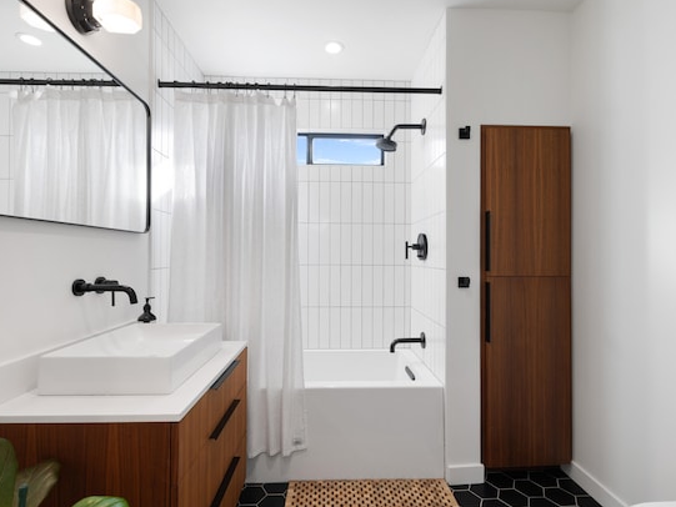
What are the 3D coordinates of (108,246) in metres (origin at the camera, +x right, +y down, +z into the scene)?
(-0.95, -0.03, 1.77)

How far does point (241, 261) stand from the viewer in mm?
2188

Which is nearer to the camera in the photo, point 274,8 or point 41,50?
point 41,50

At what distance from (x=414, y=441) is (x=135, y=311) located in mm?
1557

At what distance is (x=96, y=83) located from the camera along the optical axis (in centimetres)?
164

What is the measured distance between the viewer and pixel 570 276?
2263 mm

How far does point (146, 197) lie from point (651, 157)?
2236 millimetres

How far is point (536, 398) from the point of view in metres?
2.22

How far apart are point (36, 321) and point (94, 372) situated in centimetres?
29

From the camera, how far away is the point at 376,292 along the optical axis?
3341mm

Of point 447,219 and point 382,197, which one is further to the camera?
point 382,197

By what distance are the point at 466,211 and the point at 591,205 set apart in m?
0.60

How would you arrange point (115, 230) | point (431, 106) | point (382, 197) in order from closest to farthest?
point (115, 230), point (431, 106), point (382, 197)

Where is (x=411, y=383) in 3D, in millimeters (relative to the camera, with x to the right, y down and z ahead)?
(399, 706, 2304)

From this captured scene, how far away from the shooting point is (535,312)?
224cm

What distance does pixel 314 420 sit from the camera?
2.24m

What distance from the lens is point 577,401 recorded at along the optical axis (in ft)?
7.23

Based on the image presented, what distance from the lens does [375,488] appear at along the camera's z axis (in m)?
2.15

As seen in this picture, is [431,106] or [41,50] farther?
[431,106]

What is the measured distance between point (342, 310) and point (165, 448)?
7.46ft

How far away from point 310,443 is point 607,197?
191 cm

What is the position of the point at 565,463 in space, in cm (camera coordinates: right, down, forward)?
(122, 113, 227)

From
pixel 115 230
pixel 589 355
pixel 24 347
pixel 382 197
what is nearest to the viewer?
pixel 24 347
